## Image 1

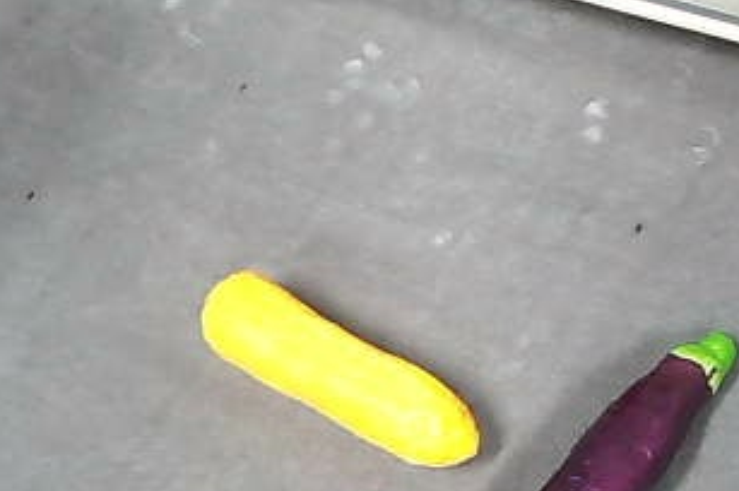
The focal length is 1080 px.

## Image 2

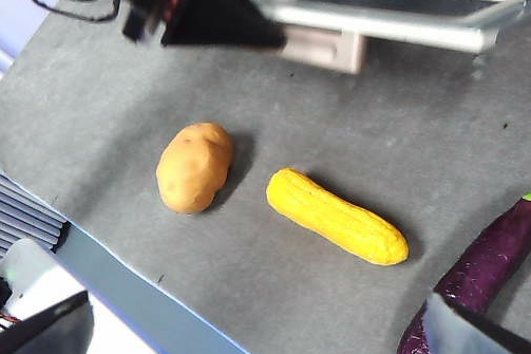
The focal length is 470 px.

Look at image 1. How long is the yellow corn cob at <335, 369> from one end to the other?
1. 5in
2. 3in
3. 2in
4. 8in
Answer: 1. 5in
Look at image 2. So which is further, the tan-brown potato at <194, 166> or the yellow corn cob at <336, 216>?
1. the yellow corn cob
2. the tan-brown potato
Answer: 2. the tan-brown potato
